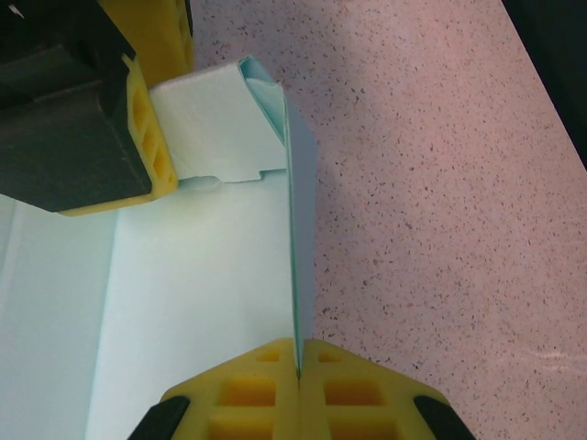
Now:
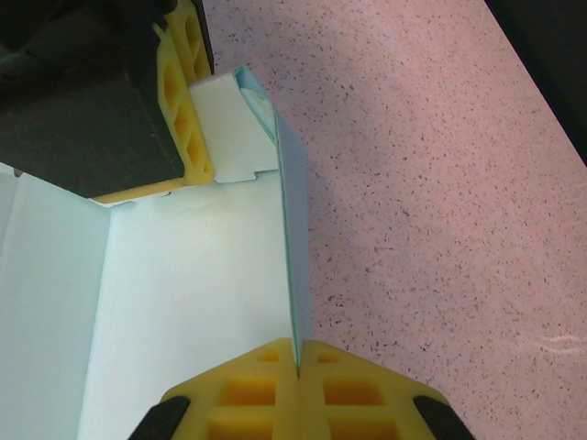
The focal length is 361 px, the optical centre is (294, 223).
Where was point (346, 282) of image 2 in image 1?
[342, 295]
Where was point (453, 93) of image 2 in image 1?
[466, 103]
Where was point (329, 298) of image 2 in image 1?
[324, 310]
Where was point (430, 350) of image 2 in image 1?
[423, 368]
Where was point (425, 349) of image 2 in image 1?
[417, 367]
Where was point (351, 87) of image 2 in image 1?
[362, 91]
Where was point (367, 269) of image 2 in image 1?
[364, 282]
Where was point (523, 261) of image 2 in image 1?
[523, 281]
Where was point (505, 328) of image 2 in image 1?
[500, 349]
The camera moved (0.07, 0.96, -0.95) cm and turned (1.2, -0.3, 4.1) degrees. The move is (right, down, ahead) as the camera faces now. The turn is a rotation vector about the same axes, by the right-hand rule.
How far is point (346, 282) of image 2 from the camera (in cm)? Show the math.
Same point in image 1: (342, 295)
Lens distortion: small
With the camera's turn undone = (342, 295) rotated by (-1.2, 0.3, -4.1) degrees = (349, 299)
Parallax in y = 299 - 282 = 17 px
Pixels from centre = 299 - 223 = 76 px
Depth = (focal length * move down - pixels from centre * move ahead) / parallax = (361 * 0.96 - 76 * (-0.95)) / 17 = (346.56 - (-72.2)) / 17 = 418.76 / 17 = 24.6 cm
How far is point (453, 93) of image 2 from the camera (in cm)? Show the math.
Same point in image 1: (466, 103)
Lens distortion: small
With the camera's turn undone = (466, 103) rotated by (-1.2, 0.3, -4.1) degrees = (458, 99)
Parallax in y = 99 - 93 = 6 px, too small to triangulate
Depth by eye ≈ 34.4 cm
